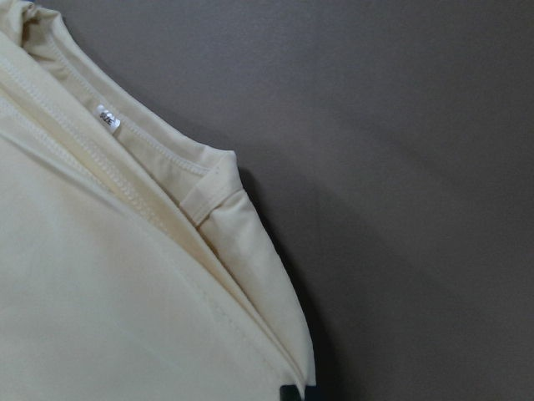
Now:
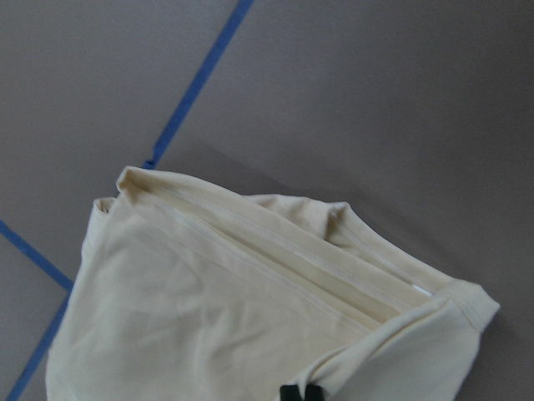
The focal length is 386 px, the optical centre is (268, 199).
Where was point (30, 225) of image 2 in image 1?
out of view
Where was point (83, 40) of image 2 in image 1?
out of view
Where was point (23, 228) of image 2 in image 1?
out of view
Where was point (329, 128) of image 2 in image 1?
out of view
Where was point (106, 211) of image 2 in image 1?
out of view
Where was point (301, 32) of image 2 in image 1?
out of view
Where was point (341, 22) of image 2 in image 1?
out of view
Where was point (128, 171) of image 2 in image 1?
out of view
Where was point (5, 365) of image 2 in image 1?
out of view
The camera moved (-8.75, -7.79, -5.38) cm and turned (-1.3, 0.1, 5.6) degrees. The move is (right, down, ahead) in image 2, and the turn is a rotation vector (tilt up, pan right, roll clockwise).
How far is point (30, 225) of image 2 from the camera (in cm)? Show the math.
Same point in image 1: out of view, so can't triangulate
Estimated depth ~ 33.0 cm
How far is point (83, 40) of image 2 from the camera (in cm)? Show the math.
Same point in image 1: out of view, so can't triangulate
Estimated depth ~ 30.8 cm
